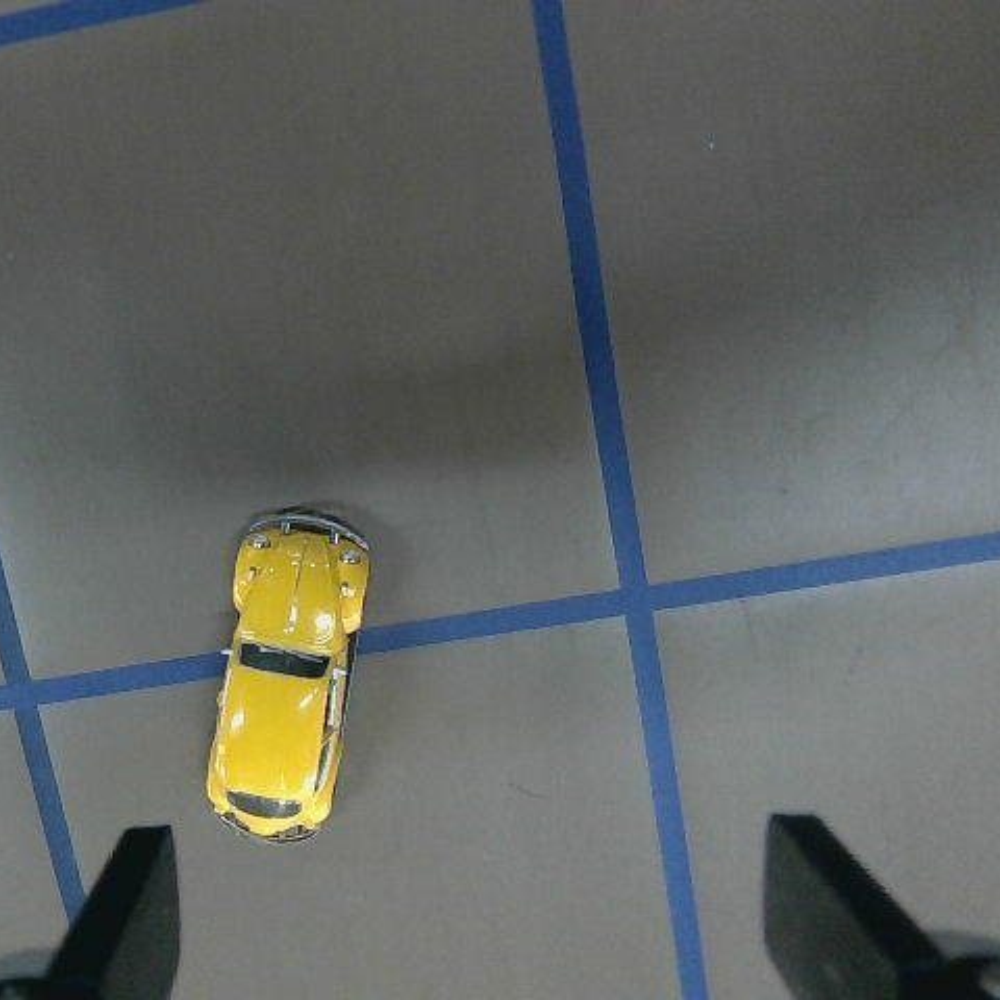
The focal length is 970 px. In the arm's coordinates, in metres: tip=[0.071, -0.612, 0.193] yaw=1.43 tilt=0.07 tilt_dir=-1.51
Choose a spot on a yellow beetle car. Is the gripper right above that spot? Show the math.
Yellow beetle car: pixel (303, 563)
Going straight down, the gripper lands at: (461, 589)
Offset right in the image ~ -0.055 m
Offset up in the image ~ 0.014 m
Image right, in the arm's axes = (cos(yaw), sin(yaw)) = (cos(1.43), sin(1.43)) = (0.140, 0.990)
Image up, in the arm's axes = (-sin(yaw), cos(yaw)) = (-0.990, 0.140)
Move = offset right * image right + offset up * image up = -0.055 * (0.140, 0.990) + 0.014 * (-0.990, 0.140) = (-0.022, -0.052) m
Goal = tip + move = (0.071, -0.612) + (-0.022, -0.052) = (0.049, -0.664) m
Distance to move = sqrt((-0.022)**2 + (-0.052)**2) = 0.056 m
Lined up (within 0.02 m)? 0.056 >= 0.02, so no
